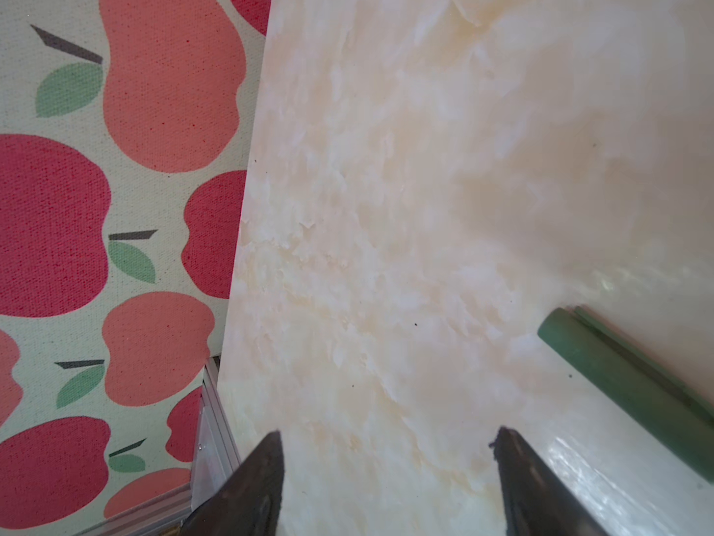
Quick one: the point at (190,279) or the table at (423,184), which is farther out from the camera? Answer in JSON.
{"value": "point at (190,279)"}

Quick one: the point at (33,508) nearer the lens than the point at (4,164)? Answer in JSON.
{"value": false}

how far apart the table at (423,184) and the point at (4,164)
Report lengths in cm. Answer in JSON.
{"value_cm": 39.7}

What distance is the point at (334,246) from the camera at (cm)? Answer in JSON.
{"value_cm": 24.8}

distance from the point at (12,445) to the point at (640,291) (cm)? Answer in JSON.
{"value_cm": 66.2}

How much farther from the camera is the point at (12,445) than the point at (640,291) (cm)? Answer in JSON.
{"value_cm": 36.2}

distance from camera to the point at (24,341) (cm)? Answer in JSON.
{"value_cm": 41.2}

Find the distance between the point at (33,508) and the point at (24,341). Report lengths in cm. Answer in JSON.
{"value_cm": 27.2}

